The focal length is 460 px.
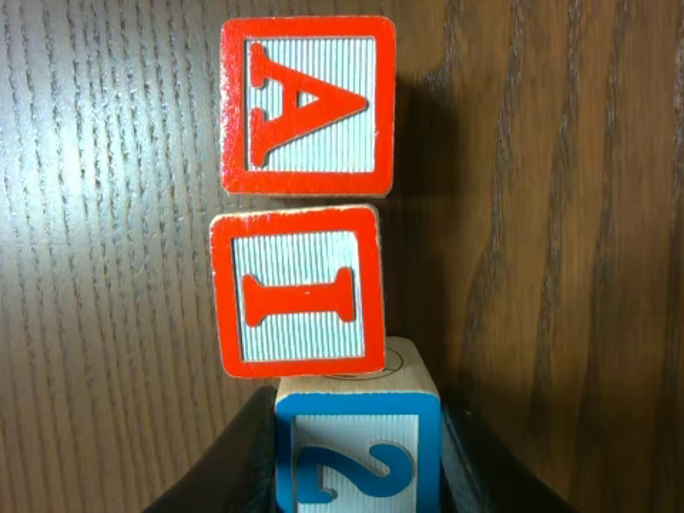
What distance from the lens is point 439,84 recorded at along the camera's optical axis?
10.5 cm

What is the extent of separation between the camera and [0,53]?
11.2 cm

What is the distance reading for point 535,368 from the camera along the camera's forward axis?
4.32 inches

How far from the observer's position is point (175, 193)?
11.3 centimetres

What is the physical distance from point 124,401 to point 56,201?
2.09 inches

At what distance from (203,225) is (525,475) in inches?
3.37

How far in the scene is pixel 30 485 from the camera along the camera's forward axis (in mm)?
124

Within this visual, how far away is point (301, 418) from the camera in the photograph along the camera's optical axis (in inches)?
3.16

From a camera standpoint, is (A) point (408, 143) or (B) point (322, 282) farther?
(A) point (408, 143)

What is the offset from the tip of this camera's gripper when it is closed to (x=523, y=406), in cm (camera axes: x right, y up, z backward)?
(4.2, -0.2, -1.6)

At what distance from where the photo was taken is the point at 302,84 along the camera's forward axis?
7.8 centimetres

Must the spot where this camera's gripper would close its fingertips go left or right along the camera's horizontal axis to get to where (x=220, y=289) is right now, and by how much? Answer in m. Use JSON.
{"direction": "left", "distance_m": 0.023}

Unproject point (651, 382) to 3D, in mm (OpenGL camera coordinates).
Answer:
(74, -30, -108)

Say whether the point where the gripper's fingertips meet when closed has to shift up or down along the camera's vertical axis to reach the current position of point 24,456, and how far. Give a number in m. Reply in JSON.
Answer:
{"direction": "down", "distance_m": 0.019}

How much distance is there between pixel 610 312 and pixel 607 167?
0.111 feet

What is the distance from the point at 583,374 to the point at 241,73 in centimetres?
10.0

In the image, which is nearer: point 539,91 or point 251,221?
point 251,221

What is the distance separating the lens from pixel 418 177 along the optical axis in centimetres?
10.7

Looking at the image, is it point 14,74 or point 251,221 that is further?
point 14,74

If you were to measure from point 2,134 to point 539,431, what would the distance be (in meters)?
0.150

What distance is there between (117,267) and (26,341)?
1.26 inches

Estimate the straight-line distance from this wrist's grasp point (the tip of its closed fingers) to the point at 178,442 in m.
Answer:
0.051

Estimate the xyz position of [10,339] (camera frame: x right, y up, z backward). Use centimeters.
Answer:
(-8.5, -2.1, -12.0)

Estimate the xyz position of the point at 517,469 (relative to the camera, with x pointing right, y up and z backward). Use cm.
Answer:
(2.4, -2.9, -6.3)

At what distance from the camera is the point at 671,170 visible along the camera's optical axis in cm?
10.3
